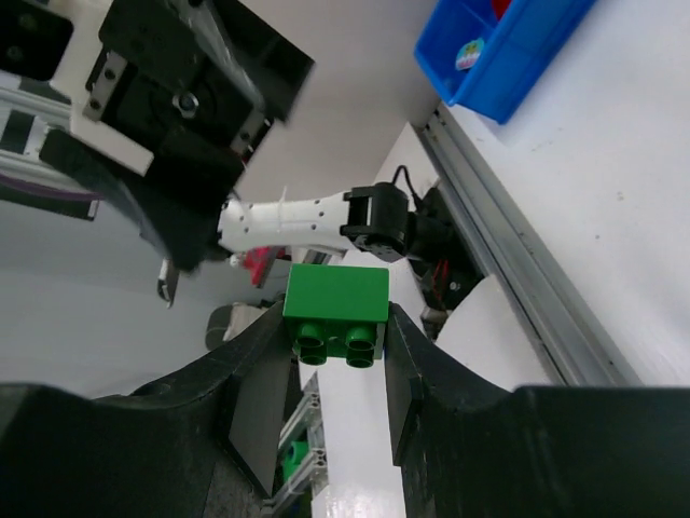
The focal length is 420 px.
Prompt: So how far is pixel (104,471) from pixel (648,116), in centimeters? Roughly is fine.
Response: Approximately 45 centimeters.

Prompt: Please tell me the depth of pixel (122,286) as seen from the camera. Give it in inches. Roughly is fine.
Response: Roughly 105 inches.

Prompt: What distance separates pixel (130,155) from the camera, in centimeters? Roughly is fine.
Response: Its depth is about 24 centimeters.

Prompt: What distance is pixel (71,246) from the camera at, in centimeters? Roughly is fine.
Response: It's about 250 centimeters away.

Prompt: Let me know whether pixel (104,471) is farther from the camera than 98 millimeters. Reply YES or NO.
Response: NO

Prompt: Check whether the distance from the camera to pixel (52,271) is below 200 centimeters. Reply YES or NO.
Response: NO

